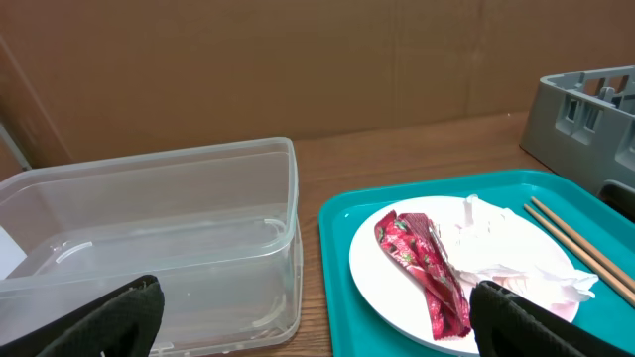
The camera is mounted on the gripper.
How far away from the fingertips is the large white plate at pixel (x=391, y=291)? It measures 20cm.
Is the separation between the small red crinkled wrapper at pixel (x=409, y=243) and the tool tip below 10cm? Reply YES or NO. NO
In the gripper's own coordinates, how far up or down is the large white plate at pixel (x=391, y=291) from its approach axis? The gripper should go 14cm down.
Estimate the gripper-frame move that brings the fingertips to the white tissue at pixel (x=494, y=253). Move 14cm to the right, 10cm down and 14cm forward.
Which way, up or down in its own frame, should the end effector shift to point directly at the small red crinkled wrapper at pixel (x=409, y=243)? Shift down.
